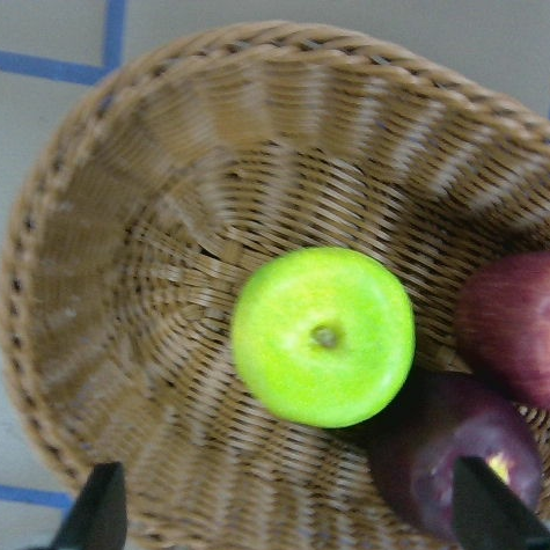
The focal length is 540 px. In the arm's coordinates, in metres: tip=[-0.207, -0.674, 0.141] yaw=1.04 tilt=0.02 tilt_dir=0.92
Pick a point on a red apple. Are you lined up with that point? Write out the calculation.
Red apple: pixel (544, 332)
Where the gripper would land: (271, 398)
Error right in the picture: about 0.111 m
Error up in the picture: about 0.029 m
Picture right, in the arm's axes = (cos(yaw), sin(yaw)) = (cos(1.04), sin(1.04)) = (0.506, 0.862)
Picture up, in the arm's axes = (-sin(yaw), cos(yaw)) = (-0.862, 0.506)
Move = error right * picture right + error up * picture up = 0.111 * (0.506, 0.862) + 0.029 * (-0.862, 0.506) = (0.031, 0.110) m
Goal = tip + move = (-0.207, -0.674) + (0.031, 0.110) = (-0.176, -0.564) m
Distance to move = sqrt(0.031^2 + 0.110^2) = 0.114 m
Lined up (within 0.02 m)? 0.114 >= 0.02, so no
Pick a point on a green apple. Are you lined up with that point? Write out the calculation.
Green apple: pixel (323, 336)
Where the gripper would land: (271, 398)
Error right in the picture: about 0.021 m
Error up in the picture: about 0.027 m
Picture right, in the arm's axes = (cos(yaw), sin(yaw)) = (cos(1.04), sin(1.04)) = (0.506, 0.862)
Picture up, in the arm's axes = (-sin(yaw), cos(yaw)) = (-0.862, 0.506)
Move = error right * picture right + error up * picture up = 0.021 * (0.506, 0.862) + 0.027 * (-0.862, 0.506) = (-0.013, 0.032) m
Goal = tip + move = (-0.207, -0.674) + (-0.013, 0.032) = (-0.220, -0.642) m
Distance to move = sqrt((-0.013)^2 + 0.032^2) = 0.035 m
Lined up (within 0.02 m)? 0.035 >= 0.02, so no
